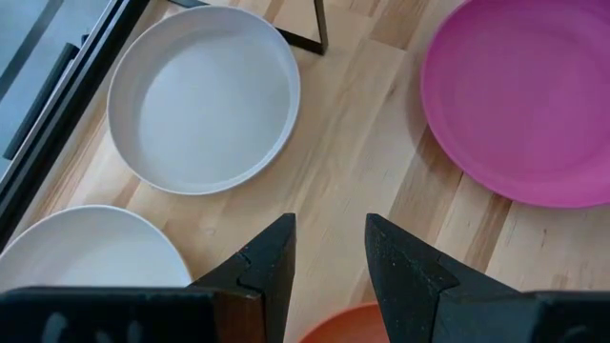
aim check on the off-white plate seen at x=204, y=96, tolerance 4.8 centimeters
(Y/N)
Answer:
N
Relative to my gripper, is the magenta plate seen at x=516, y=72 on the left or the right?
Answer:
right
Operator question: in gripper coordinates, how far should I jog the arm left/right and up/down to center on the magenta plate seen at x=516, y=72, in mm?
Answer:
176 millimeters right, then 47 millimeters up
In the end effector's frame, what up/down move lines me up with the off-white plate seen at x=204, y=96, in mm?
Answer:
23 millimeters up
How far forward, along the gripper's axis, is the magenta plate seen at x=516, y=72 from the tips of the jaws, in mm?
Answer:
~192 millimeters
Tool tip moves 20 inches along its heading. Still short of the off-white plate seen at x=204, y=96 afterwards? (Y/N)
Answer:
N
